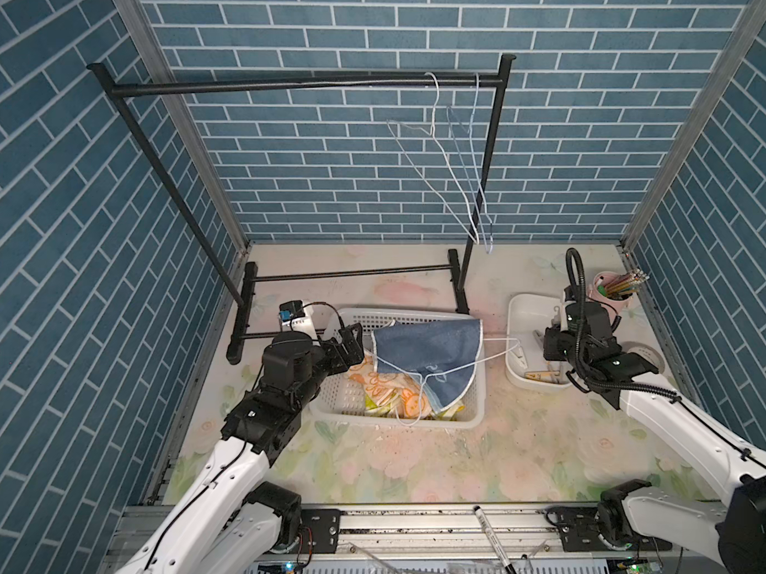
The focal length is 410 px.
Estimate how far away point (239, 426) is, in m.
0.537
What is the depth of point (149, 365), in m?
0.842
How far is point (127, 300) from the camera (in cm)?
78.5
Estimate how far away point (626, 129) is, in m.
0.991
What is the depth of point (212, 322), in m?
1.110
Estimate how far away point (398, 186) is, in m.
1.117
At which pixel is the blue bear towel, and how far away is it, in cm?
(444, 355), 89.4 cm
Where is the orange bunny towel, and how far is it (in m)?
(406, 395), 0.825 m
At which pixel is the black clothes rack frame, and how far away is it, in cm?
(244, 283), 111.7 cm
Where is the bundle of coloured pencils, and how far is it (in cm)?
(628, 283), 93.3 cm
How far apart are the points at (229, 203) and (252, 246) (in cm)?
14.9
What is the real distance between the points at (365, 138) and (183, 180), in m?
0.448
